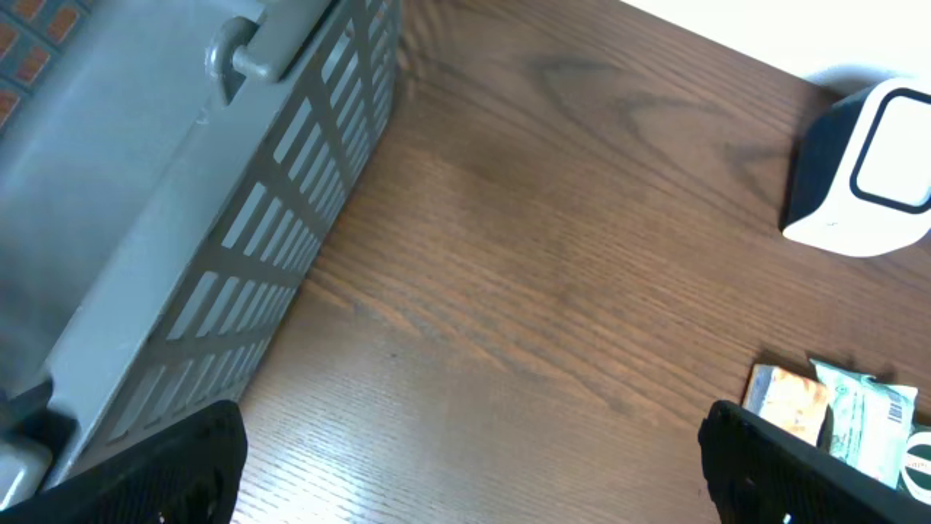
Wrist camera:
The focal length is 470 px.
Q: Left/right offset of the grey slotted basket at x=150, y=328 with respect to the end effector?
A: Left by 3.4 inches.
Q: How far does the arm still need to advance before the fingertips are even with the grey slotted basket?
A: ~1.5 inches.
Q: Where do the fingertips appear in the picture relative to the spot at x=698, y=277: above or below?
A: Below.
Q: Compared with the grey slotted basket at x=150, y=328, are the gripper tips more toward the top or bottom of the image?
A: Bottom.
